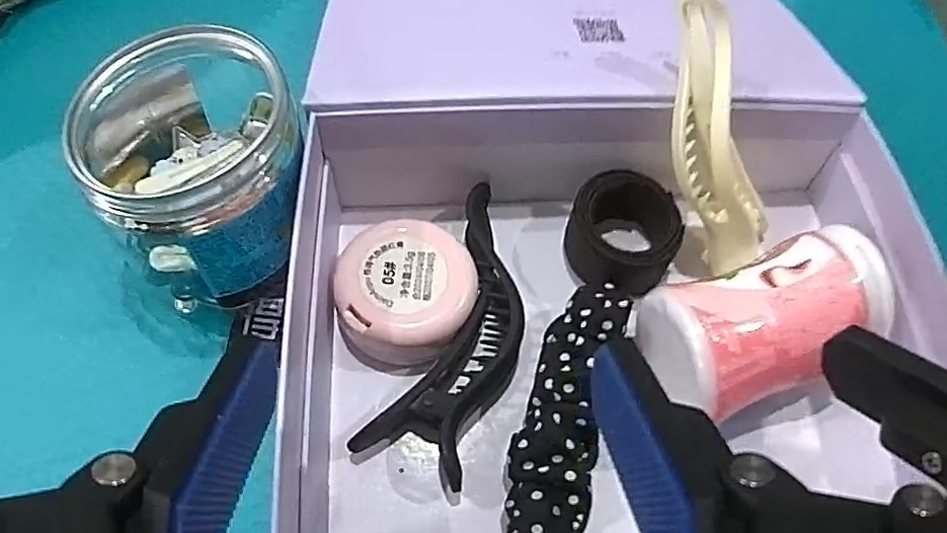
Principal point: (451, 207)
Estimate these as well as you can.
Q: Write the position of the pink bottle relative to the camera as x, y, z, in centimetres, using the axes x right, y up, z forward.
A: (8.9, -3.8, 16.0)
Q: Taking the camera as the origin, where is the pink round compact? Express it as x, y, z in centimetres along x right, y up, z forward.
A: (-1.3, -3.1, 19.2)
